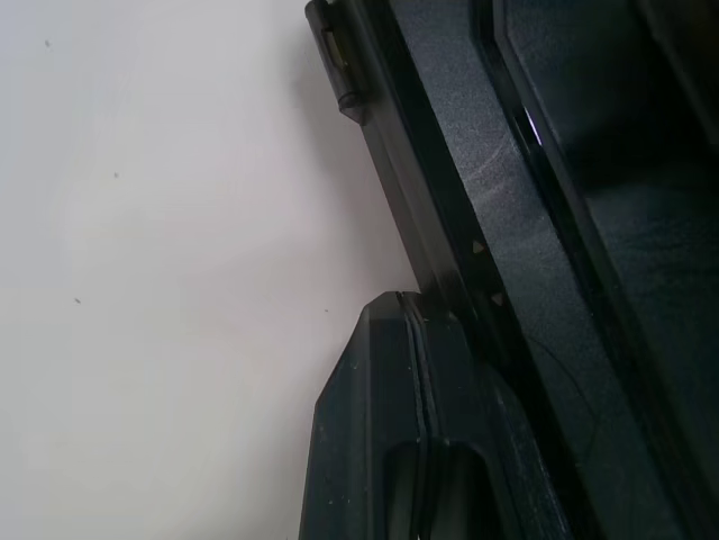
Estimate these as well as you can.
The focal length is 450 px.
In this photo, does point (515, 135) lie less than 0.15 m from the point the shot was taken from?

Yes.

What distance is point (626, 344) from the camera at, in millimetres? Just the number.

73

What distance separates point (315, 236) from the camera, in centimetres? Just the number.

10.8

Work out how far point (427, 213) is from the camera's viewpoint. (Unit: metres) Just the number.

0.082

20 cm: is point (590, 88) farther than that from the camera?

No.

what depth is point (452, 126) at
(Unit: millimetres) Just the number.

80

